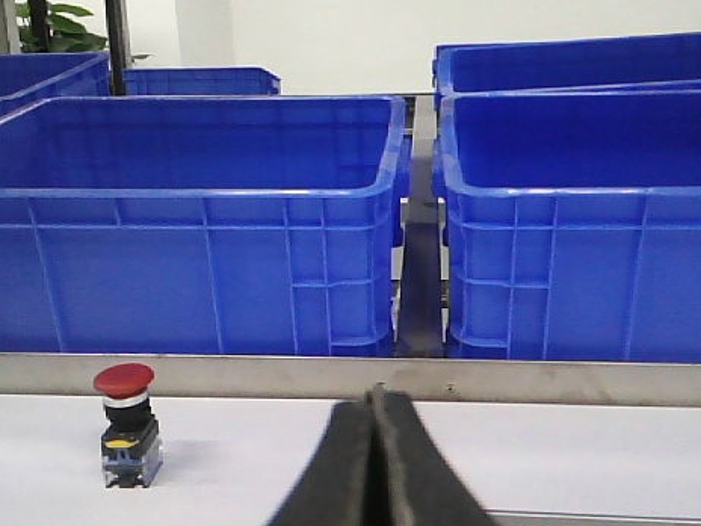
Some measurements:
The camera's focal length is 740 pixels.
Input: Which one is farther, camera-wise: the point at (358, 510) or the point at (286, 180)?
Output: That would be the point at (286, 180).
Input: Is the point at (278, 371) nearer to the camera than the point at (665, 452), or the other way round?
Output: The point at (665, 452) is closest.
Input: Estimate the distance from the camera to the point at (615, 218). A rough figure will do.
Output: About 0.54 m.
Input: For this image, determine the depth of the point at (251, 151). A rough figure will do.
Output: About 0.86 m.
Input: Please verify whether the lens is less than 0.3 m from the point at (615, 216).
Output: No
